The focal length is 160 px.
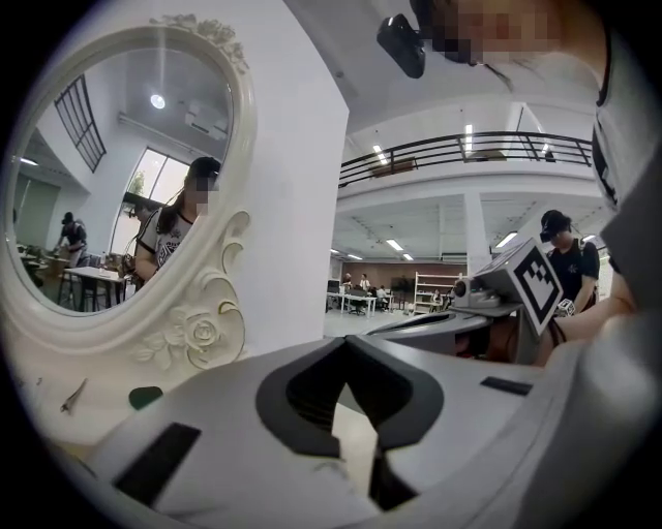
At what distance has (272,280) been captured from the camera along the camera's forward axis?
0.367 meters

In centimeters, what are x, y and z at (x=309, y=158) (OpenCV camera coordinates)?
(-9.4, -33.7, 45.4)

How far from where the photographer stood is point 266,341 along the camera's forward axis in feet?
1.135

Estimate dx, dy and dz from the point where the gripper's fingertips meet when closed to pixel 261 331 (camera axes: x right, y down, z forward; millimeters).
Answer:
(-195, 117, 226)

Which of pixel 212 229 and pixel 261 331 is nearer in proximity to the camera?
pixel 212 229

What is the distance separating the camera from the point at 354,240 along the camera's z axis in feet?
12.979

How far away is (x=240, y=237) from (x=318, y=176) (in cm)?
34.5

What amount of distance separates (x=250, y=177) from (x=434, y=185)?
99.66 inches

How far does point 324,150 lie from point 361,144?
2.804 meters

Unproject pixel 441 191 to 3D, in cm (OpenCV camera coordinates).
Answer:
(150.5, -101.7, 193.2)

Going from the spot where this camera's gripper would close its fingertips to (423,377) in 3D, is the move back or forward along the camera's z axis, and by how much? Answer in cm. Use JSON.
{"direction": "back", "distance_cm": 5.7}

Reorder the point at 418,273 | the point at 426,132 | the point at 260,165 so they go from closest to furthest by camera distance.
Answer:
the point at 260,165 → the point at 426,132 → the point at 418,273

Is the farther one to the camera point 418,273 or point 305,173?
point 418,273

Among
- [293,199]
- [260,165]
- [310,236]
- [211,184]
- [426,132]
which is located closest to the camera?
[211,184]

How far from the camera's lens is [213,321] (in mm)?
214

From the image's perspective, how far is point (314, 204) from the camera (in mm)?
490

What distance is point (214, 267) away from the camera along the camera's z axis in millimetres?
226

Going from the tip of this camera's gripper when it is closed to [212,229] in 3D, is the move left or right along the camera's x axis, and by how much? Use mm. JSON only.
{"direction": "left", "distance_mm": 214}

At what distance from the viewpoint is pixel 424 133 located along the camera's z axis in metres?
2.098

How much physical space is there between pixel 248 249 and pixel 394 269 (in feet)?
14.307

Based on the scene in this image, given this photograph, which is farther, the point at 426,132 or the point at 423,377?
the point at 426,132

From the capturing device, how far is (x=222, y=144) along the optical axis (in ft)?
0.699

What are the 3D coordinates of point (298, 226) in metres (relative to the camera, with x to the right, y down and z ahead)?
(-0.115, -0.099, 0.436)

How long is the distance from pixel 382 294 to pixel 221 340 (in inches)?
169.59

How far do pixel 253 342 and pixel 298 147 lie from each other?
21.89 inches

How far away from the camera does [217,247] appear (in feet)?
0.745

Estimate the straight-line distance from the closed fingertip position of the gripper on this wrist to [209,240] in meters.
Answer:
0.254
